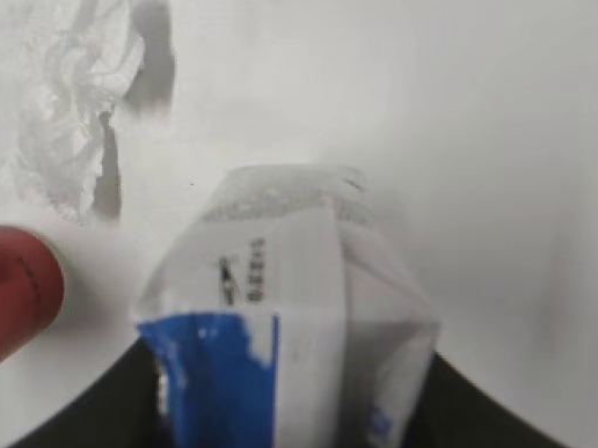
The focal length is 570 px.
Depth to point [75, 359], please.
(A) 16.1cm
(B) 27.2cm
(B)
What's the front-to-back distance from the carton at pixel [282, 344] to point [549, 244], relative to the camera?
(A) 8.4cm
(B) 18.0cm
(B)
Point [129, 244] — depth?
(A) 53.3cm
(B) 25.9cm
(C) 109.6cm
(B)
Distance of point [489, 15] from the lens?
(A) 48.0cm
(B) 23.3cm
(C) 98.7cm
(D) 203.2cm
(B)
How much distance separates the camera from point [271, 43]?
(A) 218.3cm
(B) 49.9cm
(C) 104.4cm
(D) 23.9cm
(D)
Depth of point [556, 206] from the viewer?
(A) 102.0cm
(B) 24.8cm
(C) 206.8cm
(D) 50.3cm
(B)
what depth is point [4, 215] at
(A) 25.9cm
(B) 51.9cm
(A)
